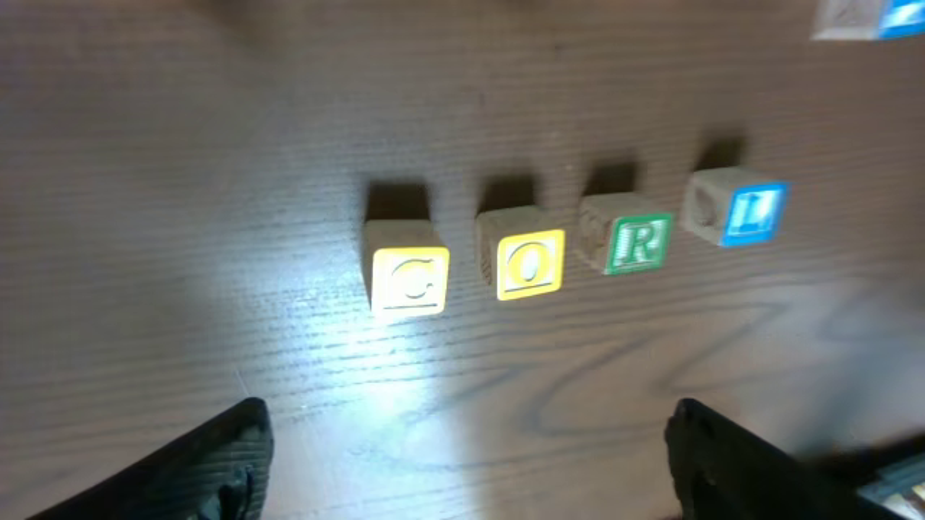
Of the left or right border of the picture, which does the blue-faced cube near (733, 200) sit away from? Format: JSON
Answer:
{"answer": "left"}
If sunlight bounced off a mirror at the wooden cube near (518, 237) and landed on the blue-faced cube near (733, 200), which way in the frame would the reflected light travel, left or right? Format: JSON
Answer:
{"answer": "right"}
